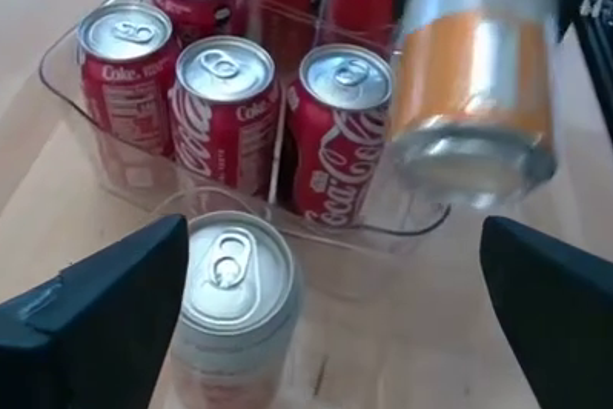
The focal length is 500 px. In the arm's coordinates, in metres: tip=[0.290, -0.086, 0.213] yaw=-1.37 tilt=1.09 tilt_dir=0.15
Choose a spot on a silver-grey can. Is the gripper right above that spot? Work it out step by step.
Silver-grey can: at (225, 302)
Where the gripper would land: below the picture
Offset right in the picture ≈ -0.020 m
Offset up in the picture ≈ 0.027 m
Picture right, in the arm's axes = (cos(yaw), sin(yaw)) = (cos(-1.37), sin(-1.37)) = (0.199, -0.980)
Picture up, in the arm's axes = (-sin(yaw), cos(yaw)) = (0.980, 0.199)
Move = offset right * picture right + offset up * picture up = -0.020 * (0.199, -0.980) + 0.027 * (0.980, 0.199) = (0.022, 0.025) m
New position = tip + move = (0.290, -0.086) + (0.022, 0.025) = (0.312, -0.061) m
Distance to move = sqrt(0.022^2 + 0.025^2) = 0.033 m
Lined up (within 0.02 m)? 0.033 >= 0.02, so no
